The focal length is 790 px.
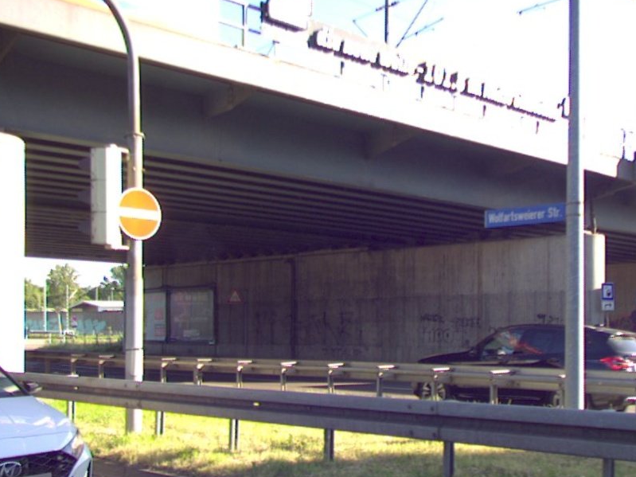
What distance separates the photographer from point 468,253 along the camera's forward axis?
2991 centimetres

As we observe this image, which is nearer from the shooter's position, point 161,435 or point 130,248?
point 161,435

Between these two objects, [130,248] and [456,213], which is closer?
[456,213]

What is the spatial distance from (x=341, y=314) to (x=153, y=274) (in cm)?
1357

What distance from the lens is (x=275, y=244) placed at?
34.5 m

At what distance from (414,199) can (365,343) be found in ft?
35.0

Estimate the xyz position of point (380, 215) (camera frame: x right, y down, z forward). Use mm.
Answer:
(2037, -707, 26145)

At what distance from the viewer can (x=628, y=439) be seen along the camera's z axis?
15.8 ft

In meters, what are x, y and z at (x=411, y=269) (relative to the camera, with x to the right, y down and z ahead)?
(3.77, 1.23, 31.65)

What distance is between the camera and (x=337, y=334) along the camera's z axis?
3401cm

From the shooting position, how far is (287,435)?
324 inches

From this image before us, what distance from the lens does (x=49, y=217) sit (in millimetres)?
26553

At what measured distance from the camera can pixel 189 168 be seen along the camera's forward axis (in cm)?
1912

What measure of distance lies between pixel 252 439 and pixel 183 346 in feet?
109

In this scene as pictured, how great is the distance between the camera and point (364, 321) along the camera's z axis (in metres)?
33.0

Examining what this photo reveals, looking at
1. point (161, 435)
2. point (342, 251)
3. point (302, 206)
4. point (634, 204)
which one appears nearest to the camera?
point (161, 435)

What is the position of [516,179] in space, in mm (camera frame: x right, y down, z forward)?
(6443, -1851, 25878)

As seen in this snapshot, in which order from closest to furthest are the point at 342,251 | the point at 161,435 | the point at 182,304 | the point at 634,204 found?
the point at 161,435, the point at 634,204, the point at 342,251, the point at 182,304

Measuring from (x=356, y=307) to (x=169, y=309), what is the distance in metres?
12.7

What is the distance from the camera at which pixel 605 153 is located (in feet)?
84.5

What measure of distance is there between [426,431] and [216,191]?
16536 millimetres

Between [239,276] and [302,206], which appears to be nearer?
[302,206]

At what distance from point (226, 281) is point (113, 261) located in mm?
6983
